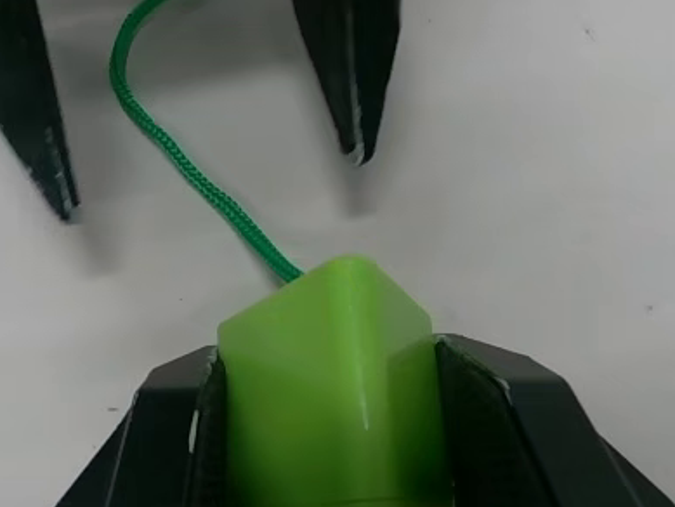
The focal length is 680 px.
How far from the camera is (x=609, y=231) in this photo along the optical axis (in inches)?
4.70

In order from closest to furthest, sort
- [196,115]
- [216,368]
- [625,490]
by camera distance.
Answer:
[625,490] → [216,368] → [196,115]

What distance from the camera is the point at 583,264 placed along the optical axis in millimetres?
116

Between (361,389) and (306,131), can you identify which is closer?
(361,389)

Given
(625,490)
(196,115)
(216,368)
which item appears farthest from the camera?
(196,115)

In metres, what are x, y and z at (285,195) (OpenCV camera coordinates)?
(-0.009, -0.010, 0.116)

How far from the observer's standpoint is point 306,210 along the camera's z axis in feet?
0.38

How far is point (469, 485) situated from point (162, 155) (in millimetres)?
74

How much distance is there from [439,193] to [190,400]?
0.06m

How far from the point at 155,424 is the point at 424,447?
0.110 feet

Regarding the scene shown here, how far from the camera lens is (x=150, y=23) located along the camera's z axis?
0.13 meters

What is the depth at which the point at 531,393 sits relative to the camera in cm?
7.6

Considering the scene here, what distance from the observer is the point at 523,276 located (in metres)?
0.11

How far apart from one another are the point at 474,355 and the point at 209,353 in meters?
0.04

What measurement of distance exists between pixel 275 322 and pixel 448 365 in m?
0.02

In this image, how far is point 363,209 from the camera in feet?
0.38

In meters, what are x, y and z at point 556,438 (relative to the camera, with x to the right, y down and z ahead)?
(0.022, 0.019, 0.069)

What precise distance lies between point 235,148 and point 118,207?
0.02 m

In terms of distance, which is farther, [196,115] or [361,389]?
[196,115]

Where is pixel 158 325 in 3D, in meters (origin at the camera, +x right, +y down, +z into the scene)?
(-0.028, 0.011, 0.106)

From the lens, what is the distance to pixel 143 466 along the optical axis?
6.4 centimetres

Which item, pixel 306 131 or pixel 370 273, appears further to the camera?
pixel 306 131

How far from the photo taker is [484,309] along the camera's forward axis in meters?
0.11
